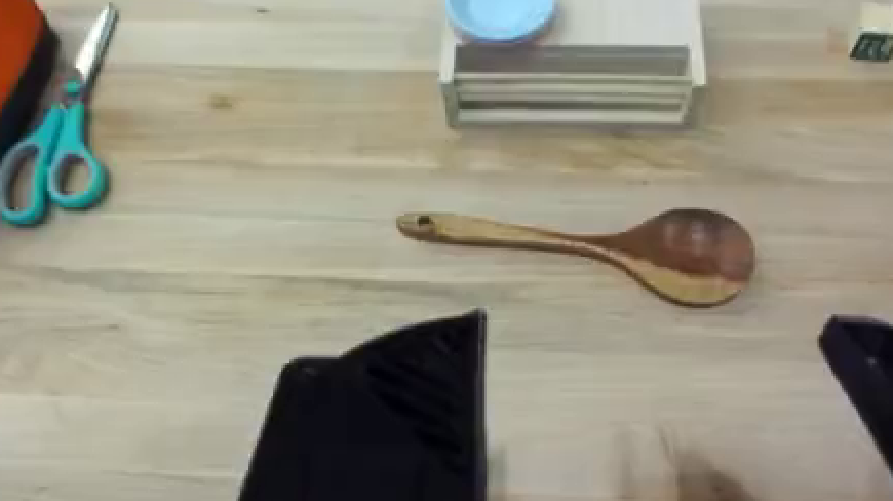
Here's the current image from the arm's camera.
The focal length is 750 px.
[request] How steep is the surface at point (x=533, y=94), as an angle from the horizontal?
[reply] ~89°.
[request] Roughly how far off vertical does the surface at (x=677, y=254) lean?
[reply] ~85°.
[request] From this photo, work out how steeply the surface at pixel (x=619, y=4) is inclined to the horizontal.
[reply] ~0°.
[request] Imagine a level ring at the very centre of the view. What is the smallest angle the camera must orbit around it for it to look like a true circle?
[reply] ~28°.
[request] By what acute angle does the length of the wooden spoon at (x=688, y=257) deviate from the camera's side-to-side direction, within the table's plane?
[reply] ~4°.
